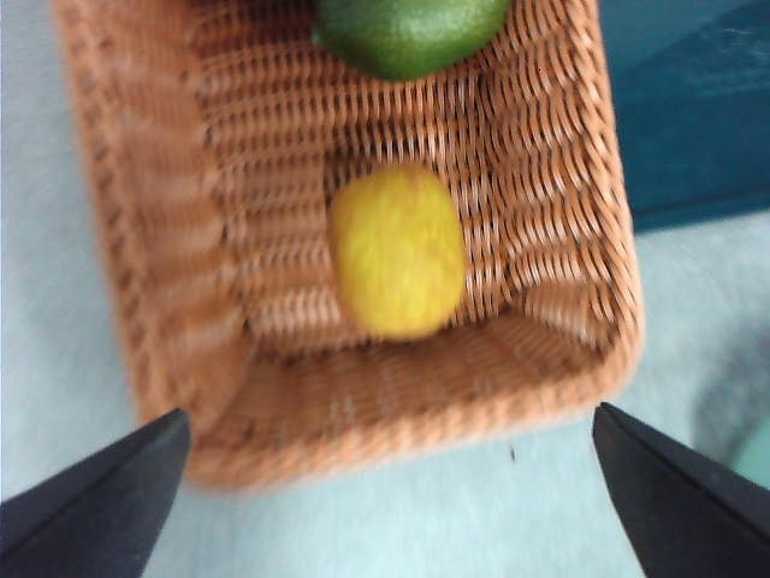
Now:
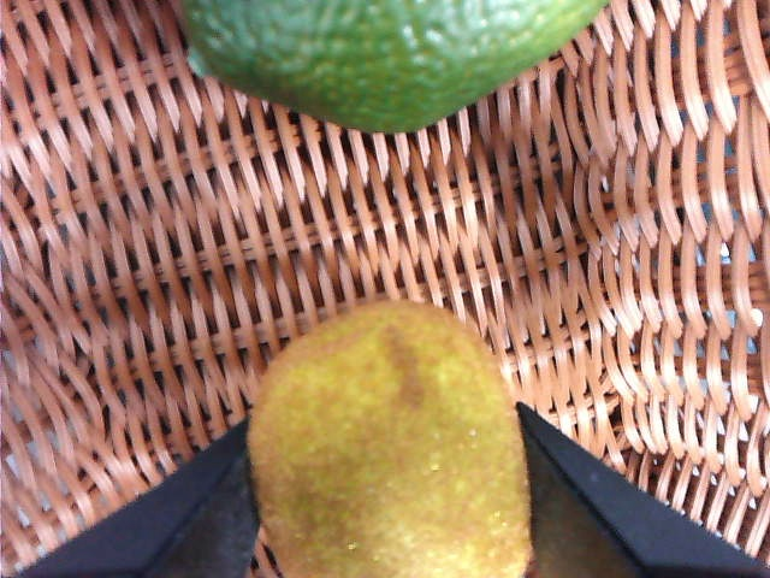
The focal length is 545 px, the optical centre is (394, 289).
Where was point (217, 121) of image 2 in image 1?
[307, 78]
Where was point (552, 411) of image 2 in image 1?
[470, 261]
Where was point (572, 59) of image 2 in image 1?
[484, 68]
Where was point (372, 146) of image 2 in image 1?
[384, 101]
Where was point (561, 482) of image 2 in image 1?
on the gripper
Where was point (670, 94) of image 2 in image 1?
[526, 80]
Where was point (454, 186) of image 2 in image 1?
[425, 128]
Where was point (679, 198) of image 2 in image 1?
[530, 128]
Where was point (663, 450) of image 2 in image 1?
[527, 278]
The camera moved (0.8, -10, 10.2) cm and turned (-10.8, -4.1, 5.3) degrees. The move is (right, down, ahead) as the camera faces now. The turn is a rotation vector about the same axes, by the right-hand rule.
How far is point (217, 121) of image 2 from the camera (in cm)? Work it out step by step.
Match in image 1: (307, 78)
Lens distortion: small
Corrected for the turn = (307, 78) rotated by (10.8, 4.1, -5.3) degrees = (315, -39)
Shift in y = -39 - 121 = -160 px
Pixels from centre = -39 - 289 = -328 px
Depth = (focal length · move down - pixels from centre · move ahead) / shift = (545 · (-10) - (-328) · 10.2) / (-160) = (-5450 - (-3345.6)) / (-160) = -2104.4 / (-160) = 13.2 cm
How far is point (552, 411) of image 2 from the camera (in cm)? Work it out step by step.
Match in image 1: (470, 261)
Lens distortion: small
Corrected for the turn = (470, 261) rotated by (10.8, 4.1, -5.3) degrees = (505, 146)
Shift in y = 146 - 411 = -265 px
Pixels from centre = 146 - 289 = -143 px
Depth = (focal length · move down - pixels from centre · move ahead) / shift = (545 · (-10) - (-143) · 10.2) / (-265) = (-5450 - (-1458.6)) / (-265) = -3991.4 / (-265) = 15.1 cm
